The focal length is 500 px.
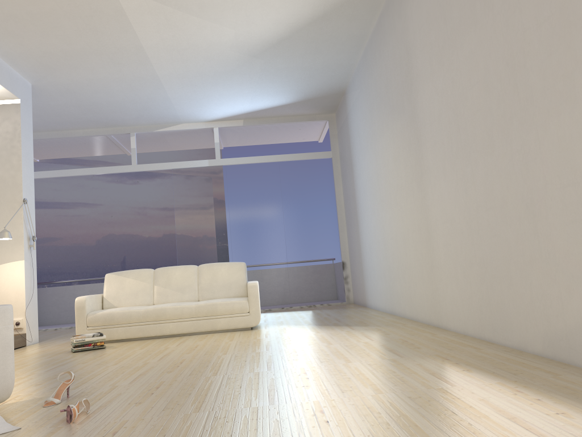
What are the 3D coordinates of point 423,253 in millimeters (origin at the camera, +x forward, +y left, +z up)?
(5032, -1325, -349)

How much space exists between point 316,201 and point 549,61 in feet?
22.4

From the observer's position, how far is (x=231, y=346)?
4688 millimetres

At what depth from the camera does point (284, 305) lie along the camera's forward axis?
917cm

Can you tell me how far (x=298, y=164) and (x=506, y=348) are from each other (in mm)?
6540

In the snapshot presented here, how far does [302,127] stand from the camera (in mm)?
10070

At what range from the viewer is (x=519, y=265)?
10.4 ft

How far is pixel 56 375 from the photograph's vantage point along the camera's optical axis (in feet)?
12.7

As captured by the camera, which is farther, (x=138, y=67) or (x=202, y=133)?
(x=202, y=133)

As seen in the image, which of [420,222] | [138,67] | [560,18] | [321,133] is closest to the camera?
[560,18]

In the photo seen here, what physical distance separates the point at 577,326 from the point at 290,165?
7.19m

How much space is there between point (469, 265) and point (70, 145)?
27.7ft

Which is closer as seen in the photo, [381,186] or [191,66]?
[381,186]

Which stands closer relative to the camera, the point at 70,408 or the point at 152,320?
the point at 70,408

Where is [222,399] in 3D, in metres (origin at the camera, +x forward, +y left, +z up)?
(2.62, 0.36, -0.94)

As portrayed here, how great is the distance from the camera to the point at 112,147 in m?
10.3

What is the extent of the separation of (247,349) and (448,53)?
297 centimetres

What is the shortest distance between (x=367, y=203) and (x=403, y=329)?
2.89 m

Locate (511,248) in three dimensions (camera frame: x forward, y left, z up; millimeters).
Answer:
(3262, -1429, -193)

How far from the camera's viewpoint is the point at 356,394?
8.14 feet

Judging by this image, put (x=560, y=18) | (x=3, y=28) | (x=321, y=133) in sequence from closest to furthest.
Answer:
(x=560, y=18), (x=3, y=28), (x=321, y=133)

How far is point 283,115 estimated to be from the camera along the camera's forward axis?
9469mm

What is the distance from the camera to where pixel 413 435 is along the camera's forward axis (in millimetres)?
1807
